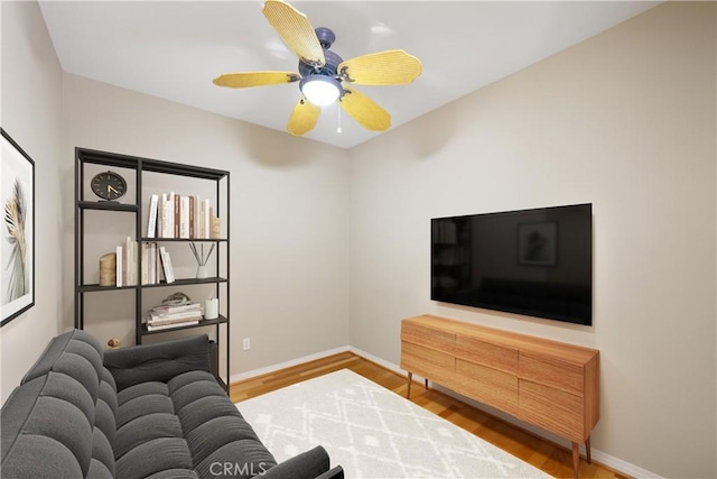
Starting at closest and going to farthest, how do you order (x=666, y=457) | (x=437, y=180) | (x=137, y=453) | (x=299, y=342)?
(x=137, y=453), (x=666, y=457), (x=437, y=180), (x=299, y=342)

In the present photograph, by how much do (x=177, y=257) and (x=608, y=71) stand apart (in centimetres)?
359

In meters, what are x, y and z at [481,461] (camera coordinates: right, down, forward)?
(0.78, 1.42, 2.00)

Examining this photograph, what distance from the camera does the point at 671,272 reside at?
1.76 m

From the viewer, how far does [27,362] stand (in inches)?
60.0

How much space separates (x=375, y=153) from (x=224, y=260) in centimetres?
209

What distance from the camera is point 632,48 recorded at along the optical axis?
1.90 m

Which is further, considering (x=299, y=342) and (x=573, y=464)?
(x=299, y=342)

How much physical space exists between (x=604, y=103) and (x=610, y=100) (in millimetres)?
31

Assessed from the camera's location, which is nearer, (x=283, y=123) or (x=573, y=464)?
(x=573, y=464)

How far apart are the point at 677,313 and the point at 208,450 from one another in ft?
8.28

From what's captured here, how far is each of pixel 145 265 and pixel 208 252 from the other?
64 cm

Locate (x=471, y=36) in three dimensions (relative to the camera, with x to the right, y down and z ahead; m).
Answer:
(0.72, -1.31, 2.02)

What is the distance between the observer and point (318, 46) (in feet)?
5.10

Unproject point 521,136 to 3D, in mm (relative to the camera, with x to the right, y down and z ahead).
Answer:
(1263, -798, 2428)

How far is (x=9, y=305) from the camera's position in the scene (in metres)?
1.25

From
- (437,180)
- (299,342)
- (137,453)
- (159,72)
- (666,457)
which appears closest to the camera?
(137,453)

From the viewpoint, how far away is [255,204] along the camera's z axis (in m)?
3.38

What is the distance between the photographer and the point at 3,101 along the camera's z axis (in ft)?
4.09

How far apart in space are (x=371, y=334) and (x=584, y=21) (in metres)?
3.35

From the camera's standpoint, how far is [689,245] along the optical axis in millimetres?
1701

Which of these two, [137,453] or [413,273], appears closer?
[137,453]

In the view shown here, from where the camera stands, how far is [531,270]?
7.61 feet
